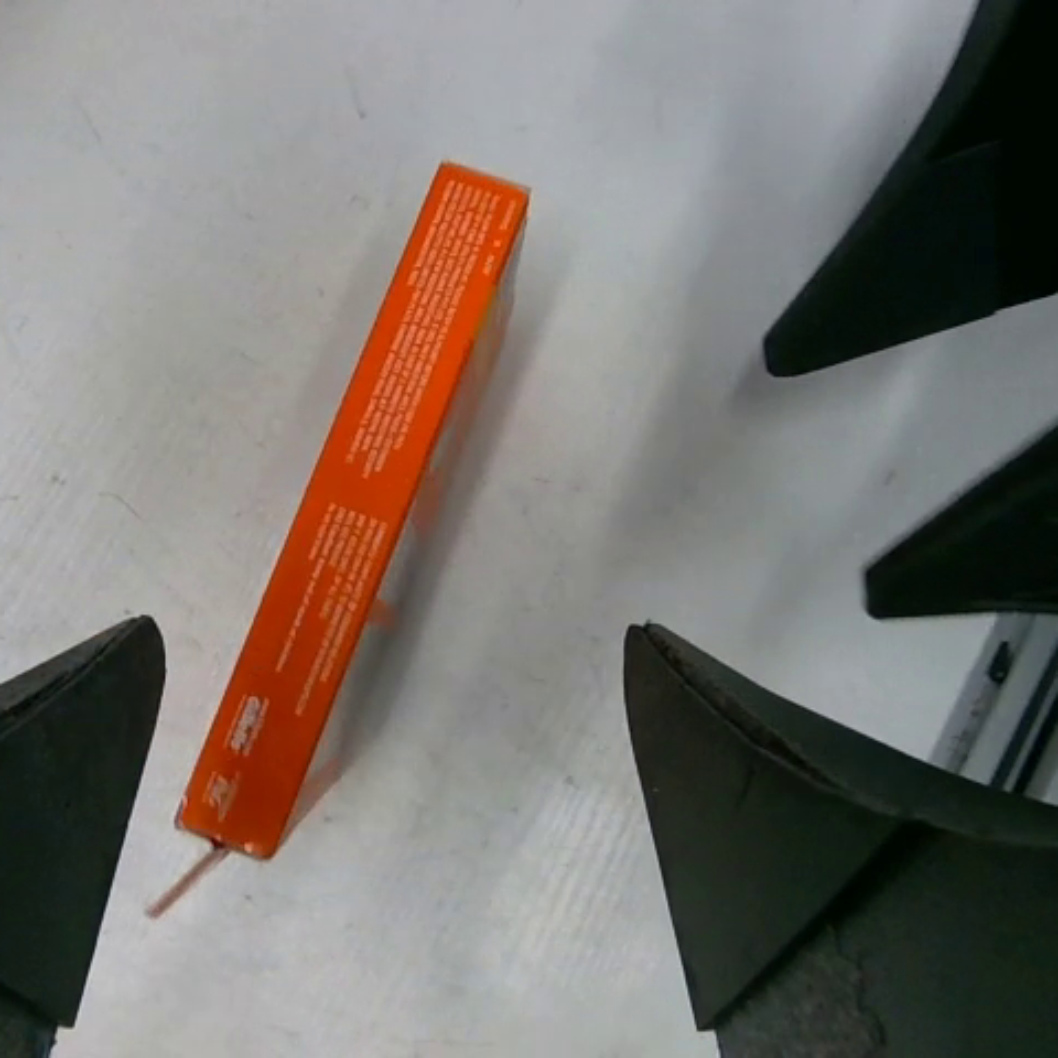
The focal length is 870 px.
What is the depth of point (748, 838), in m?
0.097
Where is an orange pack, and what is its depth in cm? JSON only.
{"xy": [373, 494], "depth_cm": 20.7}
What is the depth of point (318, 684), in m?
0.201
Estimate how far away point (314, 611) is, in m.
0.204
